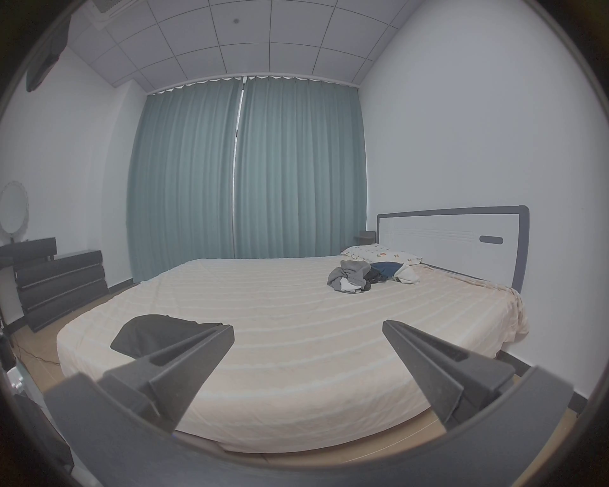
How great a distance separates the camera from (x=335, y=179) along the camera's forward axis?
1992 millimetres

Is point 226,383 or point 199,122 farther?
point 199,122

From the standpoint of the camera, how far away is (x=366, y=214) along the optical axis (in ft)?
6.944

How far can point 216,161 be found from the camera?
172.5cm

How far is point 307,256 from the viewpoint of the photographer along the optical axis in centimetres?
204.0

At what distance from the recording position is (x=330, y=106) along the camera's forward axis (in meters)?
1.859

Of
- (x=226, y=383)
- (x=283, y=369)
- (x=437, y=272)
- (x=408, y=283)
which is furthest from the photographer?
(x=437, y=272)

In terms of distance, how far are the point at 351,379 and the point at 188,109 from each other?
2.983 metres

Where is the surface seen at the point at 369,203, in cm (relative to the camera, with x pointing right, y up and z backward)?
(85.1, 52.0, -203.3)

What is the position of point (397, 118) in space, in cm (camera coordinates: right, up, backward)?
(96.5, 129.4, -130.3)

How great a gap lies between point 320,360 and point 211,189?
204.3 cm

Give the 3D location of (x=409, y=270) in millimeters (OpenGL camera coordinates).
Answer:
(599, -150, -831)

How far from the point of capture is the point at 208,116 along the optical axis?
162.0 cm

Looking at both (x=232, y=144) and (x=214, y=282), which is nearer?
(x=214, y=282)

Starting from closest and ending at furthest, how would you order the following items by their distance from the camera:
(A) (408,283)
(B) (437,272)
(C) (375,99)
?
(A) (408,283), (B) (437,272), (C) (375,99)

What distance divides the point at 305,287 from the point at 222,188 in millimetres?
1605

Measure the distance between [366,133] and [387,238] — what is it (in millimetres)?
1462

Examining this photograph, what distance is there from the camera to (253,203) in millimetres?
1864

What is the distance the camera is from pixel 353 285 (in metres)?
0.756

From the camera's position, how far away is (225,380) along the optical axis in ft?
0.876

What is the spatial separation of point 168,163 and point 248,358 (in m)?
2.429

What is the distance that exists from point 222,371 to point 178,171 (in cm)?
228.2

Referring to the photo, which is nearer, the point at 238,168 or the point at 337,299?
the point at 337,299
